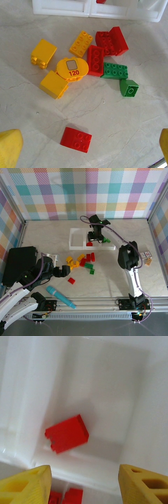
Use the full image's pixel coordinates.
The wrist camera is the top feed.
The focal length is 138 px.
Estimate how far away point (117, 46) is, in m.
0.33
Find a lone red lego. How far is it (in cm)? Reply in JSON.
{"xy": [76, 139], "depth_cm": 24.0}
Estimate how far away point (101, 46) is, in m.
0.32
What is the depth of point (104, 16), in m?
0.33
